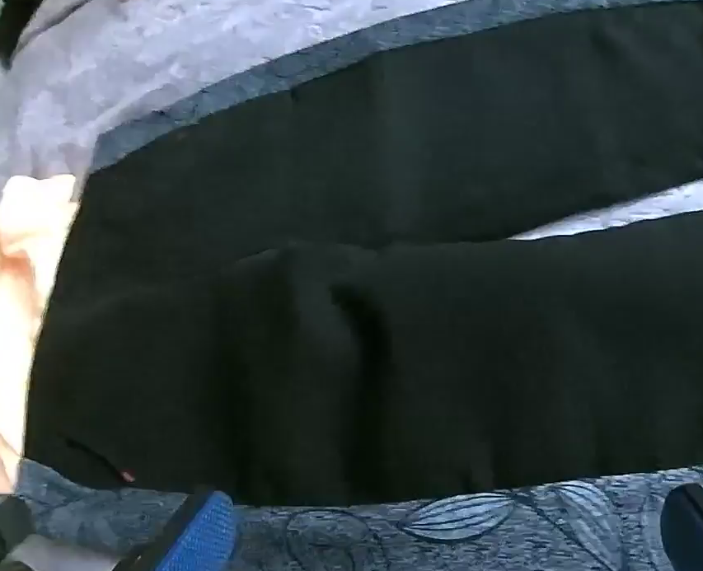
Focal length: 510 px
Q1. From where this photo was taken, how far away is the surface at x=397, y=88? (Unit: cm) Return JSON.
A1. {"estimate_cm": 32.4}

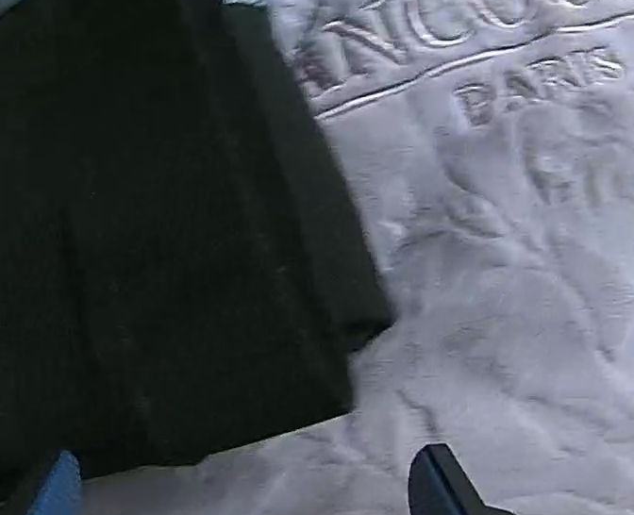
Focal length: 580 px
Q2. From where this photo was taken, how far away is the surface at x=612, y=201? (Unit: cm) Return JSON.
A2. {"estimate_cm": 15.5}

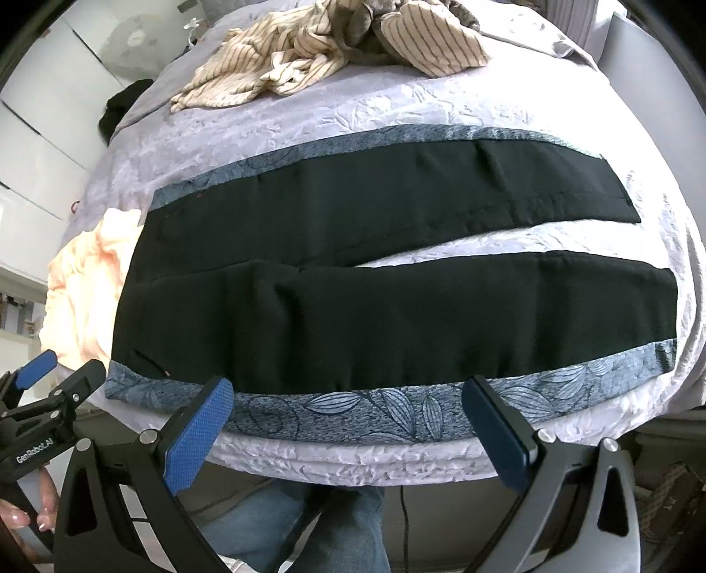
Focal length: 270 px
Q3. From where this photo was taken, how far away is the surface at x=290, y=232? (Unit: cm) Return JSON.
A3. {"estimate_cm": 30.6}

